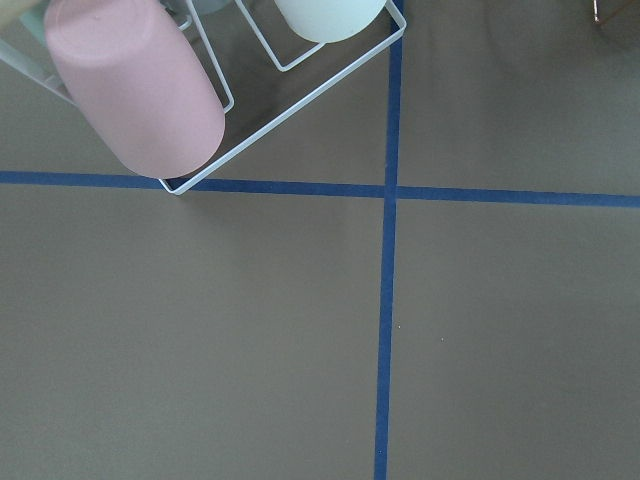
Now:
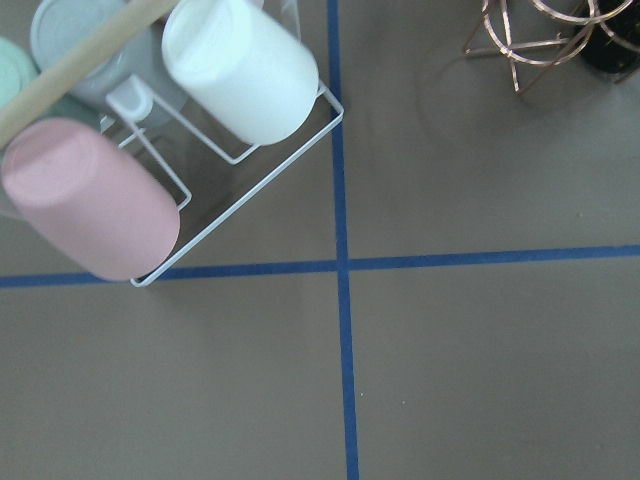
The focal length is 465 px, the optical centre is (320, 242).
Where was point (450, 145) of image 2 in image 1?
[518, 72]
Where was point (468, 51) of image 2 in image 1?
out of view
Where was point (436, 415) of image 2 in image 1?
[473, 357]
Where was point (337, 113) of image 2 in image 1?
[398, 27]
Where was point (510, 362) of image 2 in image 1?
[557, 309]
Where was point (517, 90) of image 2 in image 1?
[596, 20]
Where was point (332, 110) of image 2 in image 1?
[393, 23]
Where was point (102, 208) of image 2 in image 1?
[152, 83]
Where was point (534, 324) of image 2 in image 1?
[587, 272]
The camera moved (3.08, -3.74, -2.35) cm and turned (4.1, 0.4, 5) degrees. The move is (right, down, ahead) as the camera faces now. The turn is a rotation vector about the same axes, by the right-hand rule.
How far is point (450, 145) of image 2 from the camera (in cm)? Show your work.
Match in image 1: (518, 72)
Lens distortion: small
Corrected for the turn = (518, 72) rotated by (-4.1, -0.4, -5) degrees = (496, 93)
Shift in y = 93 - 145 = -52 px
Pixels from centre = 93 - 242 = -149 px
Depth = (focal length * move down - pixels from centre * move ahead) / shift = (465 * (-3.74) - (-149) * (-2.35)) / (-52) = (-1739.1 - 350.15) / (-52) = -2089.25 / (-52) = 40.2 cm
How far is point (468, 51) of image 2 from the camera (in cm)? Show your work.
Match in image 1: out of view, so can't triangulate
Depth: about 41.3 cm
